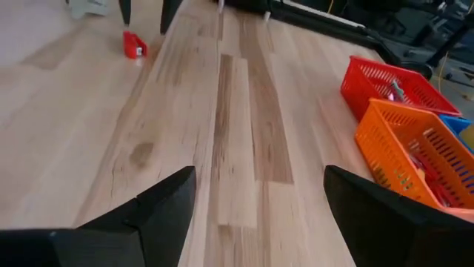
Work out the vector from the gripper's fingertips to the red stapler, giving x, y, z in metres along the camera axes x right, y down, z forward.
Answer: (-0.147, -0.127, 0.197)
